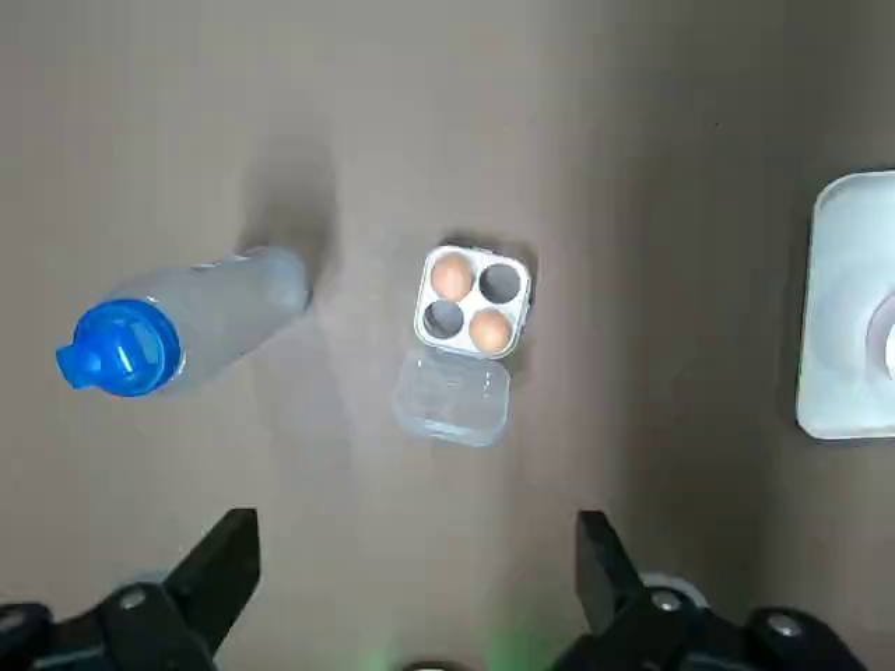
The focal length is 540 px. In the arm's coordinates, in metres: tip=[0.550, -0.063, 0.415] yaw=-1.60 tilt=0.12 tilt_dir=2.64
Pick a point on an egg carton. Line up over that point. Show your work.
Egg carton: at (474, 299)
Where the gripper would land: (468, 304)
Offset right in the image ≈ 0.006 m
Offset up in the image ≈ 0.005 m
Image right, in the arm's axes = (cos(yaw), sin(yaw)) = (cos(-1.60), sin(-1.60)) = (-0.029, -1.000)
Image up, in the arm's axes = (-sin(yaw), cos(yaw)) = (1.000, -0.029)
Move = offset right · image right + offset up · image up = 0.006 · (-0.029, -1.000) + 0.005 · (1.000, -0.029) = (0.005, -0.006) m
New position = tip + move = (0.550, -0.063) + (0.005, -0.006) = (0.555, -0.069) m
Length of the move = √(0.005² + (-0.006)²) = 0.008 m
Lined up before the move (within 0.02 m)? 0.008 < 0.02, so yes
